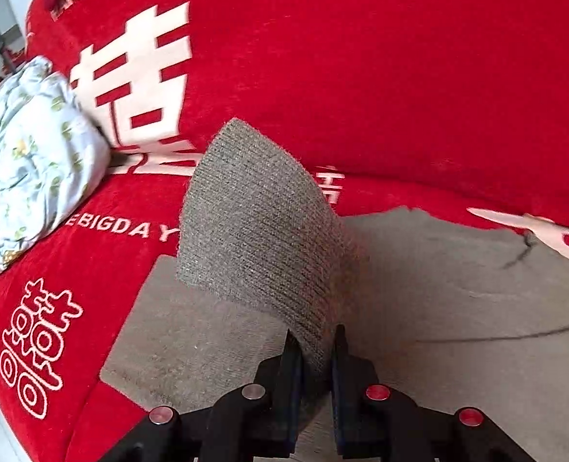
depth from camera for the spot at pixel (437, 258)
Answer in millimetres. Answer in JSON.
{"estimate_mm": 234}
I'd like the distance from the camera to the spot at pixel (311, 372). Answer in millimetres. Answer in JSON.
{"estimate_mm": 94}
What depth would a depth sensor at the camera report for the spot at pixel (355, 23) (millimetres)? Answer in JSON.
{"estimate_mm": 209}
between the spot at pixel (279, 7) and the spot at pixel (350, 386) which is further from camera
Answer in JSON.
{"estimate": "spot at pixel (279, 7)"}
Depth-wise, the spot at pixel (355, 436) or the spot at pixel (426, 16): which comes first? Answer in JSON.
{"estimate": "spot at pixel (355, 436)"}
